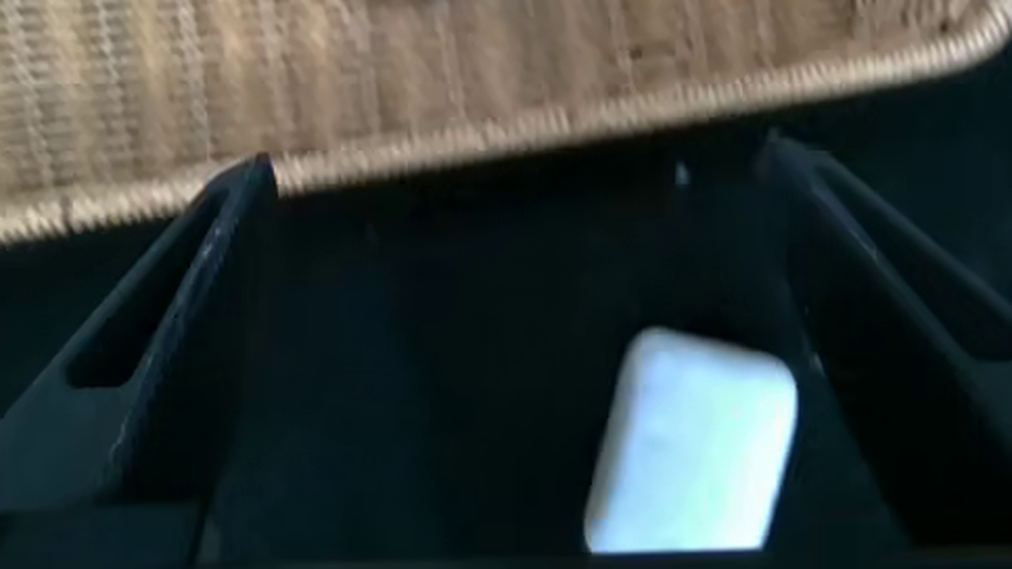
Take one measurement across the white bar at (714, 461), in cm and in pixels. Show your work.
True size ≈ 6.3 cm
Endpoints: (605, 434), (783, 478)
Apparent size = √((783 − 605)² + (478 − 434)²) = 183 px
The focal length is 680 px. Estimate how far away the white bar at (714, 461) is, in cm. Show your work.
Distance = focal length × true size / apparent size = 680 × 6.3 / 183 = 23.4 cm
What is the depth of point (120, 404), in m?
0.071
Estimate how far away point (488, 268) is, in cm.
24.5
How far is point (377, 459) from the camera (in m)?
0.244
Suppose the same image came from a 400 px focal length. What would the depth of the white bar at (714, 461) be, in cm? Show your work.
Distance = focal length × true size / apparent size = 400 × 6.3 / 183 = 13.8 cm
